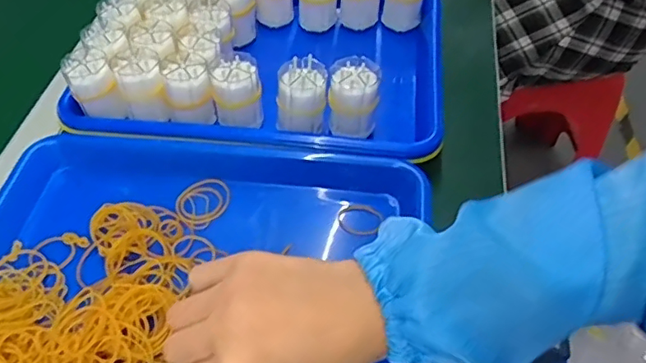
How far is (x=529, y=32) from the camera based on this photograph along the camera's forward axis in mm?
899

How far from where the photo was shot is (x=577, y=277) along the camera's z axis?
27.9 cm

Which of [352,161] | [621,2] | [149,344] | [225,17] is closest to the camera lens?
[149,344]

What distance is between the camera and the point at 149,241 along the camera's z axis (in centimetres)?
40.4

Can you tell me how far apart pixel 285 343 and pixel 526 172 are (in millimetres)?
1329

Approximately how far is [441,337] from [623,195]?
0.121 metres

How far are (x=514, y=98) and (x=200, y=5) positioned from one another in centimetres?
63.1

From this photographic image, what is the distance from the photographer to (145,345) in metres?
0.344

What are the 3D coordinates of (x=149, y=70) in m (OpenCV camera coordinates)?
(-0.142, -0.091, 0.450)

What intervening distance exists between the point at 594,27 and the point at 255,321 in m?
0.801

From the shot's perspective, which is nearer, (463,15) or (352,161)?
(352,161)

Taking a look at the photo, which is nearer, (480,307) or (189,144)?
(480,307)

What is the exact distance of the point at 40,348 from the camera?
1.110 feet

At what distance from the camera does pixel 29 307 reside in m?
0.363

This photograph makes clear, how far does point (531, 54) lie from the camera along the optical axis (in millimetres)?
889

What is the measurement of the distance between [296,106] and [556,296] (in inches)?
9.52

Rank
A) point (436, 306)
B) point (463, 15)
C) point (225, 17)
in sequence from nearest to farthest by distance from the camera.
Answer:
1. point (436, 306)
2. point (225, 17)
3. point (463, 15)

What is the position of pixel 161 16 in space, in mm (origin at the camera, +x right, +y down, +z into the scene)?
(-144, -146, 491)

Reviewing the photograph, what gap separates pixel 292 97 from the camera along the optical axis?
43.7 cm

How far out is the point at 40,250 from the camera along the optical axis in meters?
0.404

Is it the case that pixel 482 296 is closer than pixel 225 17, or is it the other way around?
pixel 482 296

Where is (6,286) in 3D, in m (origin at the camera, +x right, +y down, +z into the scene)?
(-0.226, 0.075, 0.379)

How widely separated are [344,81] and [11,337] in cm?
30.0
